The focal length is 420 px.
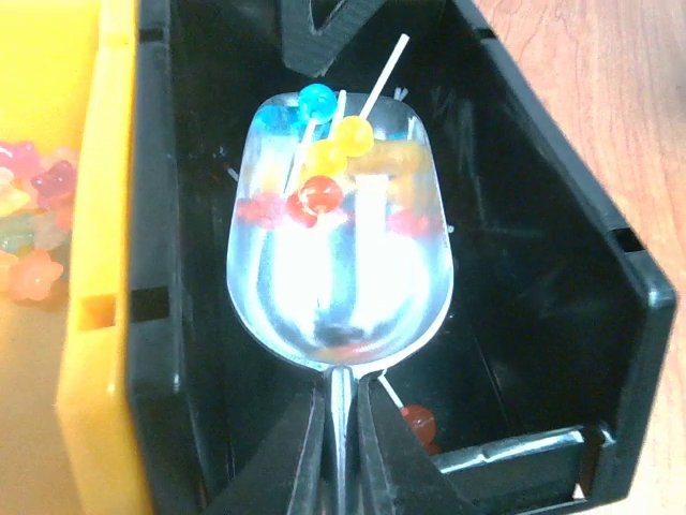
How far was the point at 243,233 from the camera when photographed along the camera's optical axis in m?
0.115

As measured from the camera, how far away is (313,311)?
0.107 m

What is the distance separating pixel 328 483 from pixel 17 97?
0.173 meters

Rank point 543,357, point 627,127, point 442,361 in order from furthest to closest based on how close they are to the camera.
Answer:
1. point 627,127
2. point 442,361
3. point 543,357

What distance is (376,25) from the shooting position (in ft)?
0.541

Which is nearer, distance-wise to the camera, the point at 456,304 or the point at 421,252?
the point at 421,252

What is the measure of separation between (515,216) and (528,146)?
2.3cm

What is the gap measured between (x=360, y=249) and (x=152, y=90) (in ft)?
0.233

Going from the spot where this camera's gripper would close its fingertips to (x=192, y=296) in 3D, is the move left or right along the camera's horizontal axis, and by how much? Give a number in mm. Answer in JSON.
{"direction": "left", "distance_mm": 34}

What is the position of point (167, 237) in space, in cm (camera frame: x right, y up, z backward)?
(-3.7, 0.5, -9.0)

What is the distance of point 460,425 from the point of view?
0.156 metres

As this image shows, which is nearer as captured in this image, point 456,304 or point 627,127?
point 456,304

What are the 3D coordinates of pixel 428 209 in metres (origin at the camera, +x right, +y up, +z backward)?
(0.027, 0.015, -0.126)

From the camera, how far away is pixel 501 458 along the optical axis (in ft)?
0.346

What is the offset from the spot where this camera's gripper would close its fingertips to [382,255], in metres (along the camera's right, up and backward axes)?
(0.011, 0.035, -0.023)

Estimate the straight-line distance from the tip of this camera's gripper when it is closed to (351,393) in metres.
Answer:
0.015

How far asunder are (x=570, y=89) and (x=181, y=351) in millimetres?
294

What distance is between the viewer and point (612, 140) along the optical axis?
25.1 centimetres

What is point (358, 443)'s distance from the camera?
3.11 inches

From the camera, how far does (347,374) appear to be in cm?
8.5

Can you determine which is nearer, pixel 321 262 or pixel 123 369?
pixel 123 369

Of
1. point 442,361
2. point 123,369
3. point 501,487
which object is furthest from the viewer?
point 442,361

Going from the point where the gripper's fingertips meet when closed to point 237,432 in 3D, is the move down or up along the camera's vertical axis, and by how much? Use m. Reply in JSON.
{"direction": "down", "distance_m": 0.026}

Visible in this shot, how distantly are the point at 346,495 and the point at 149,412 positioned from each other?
0.038 meters

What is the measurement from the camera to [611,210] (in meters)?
0.108

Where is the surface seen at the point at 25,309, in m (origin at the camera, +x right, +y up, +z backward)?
(-0.119, -0.019, -0.157)

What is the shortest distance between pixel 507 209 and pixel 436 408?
0.077 m
